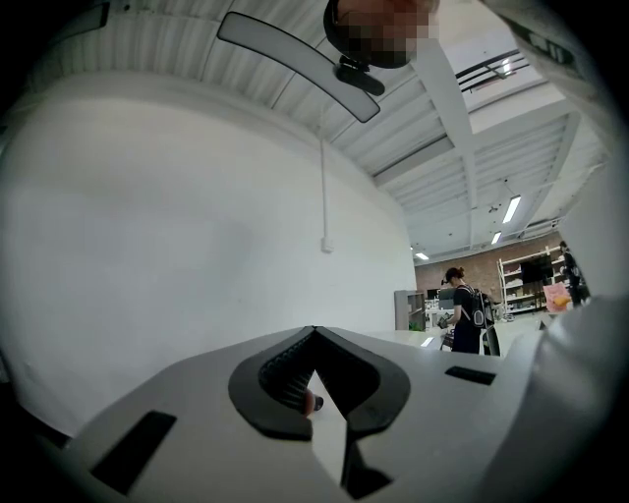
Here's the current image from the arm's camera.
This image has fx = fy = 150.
When you look at this photo, can you tell me which of the two, the point at <395, 230> or the point at <388, 147>, is positioned farther away from the camera that took it?

the point at <395, 230>

Estimate depth: the point at <372, 137>. Measure in cm. Roughly is fine.

132 cm

Please report the distance between the lens and the point at <423, 199>. Measure in cm. Roughly is fine.

230 cm

Estimate the camera's range to the point at <350, 314>. Measure in cm. Roughly is fine.

102 cm

